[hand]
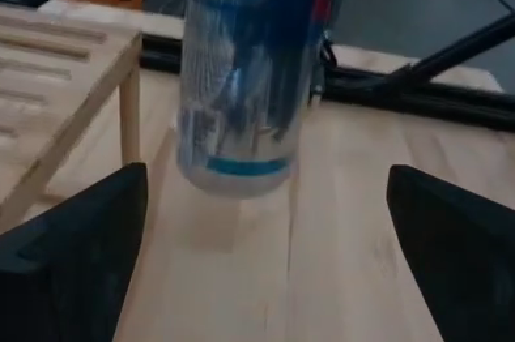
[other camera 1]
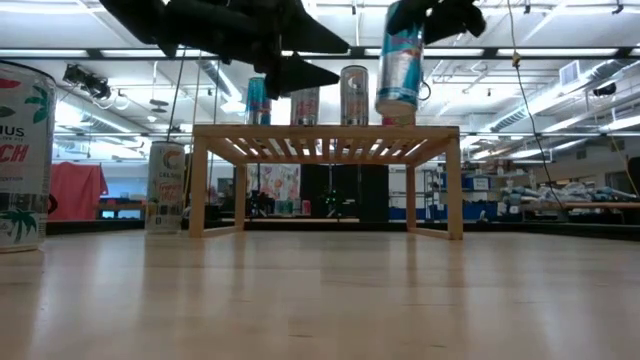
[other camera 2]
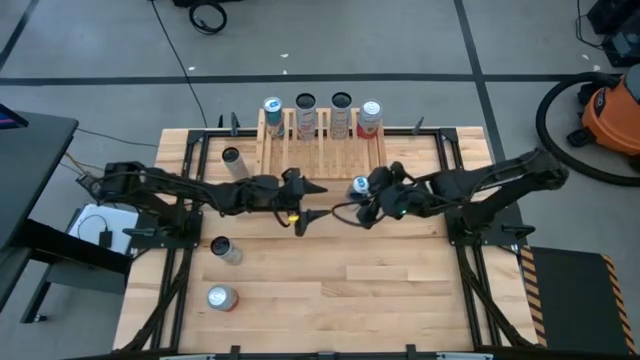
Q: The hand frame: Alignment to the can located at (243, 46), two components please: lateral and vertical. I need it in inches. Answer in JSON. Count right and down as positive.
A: {"right_in": -0.3, "down_in": -1.0}
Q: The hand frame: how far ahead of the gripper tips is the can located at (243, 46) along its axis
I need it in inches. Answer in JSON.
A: {"estimate_in": 2.3}
